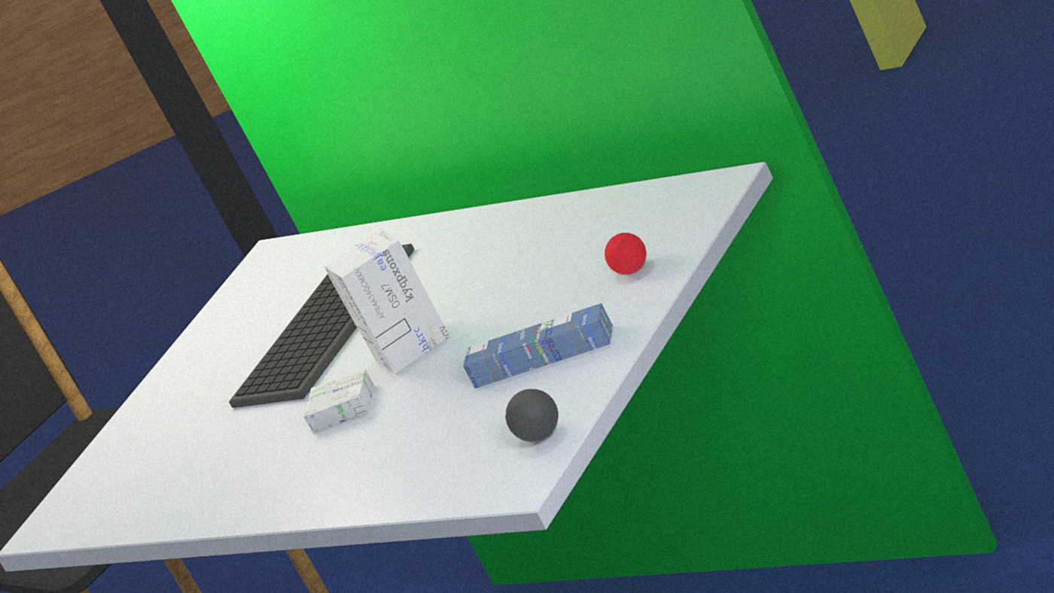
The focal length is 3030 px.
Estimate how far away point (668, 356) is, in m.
4.613
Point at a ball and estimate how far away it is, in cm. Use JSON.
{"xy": [531, 415], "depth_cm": 374.2}
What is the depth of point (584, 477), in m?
4.856
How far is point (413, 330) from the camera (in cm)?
410.6
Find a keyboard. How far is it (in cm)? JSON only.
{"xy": [301, 349], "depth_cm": 426.5}
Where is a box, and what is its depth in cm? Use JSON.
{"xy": [538, 345], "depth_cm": 392.9}
